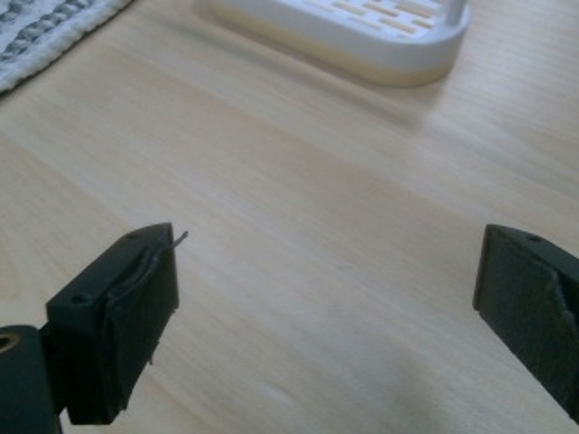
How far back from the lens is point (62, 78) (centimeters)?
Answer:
21.9 cm
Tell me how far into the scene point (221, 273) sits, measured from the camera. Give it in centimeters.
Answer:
14.9 cm
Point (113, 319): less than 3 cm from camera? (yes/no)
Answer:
no
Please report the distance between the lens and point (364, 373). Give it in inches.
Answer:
5.0 in
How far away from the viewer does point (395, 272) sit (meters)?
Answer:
0.146 m
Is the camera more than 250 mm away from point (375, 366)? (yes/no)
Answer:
no
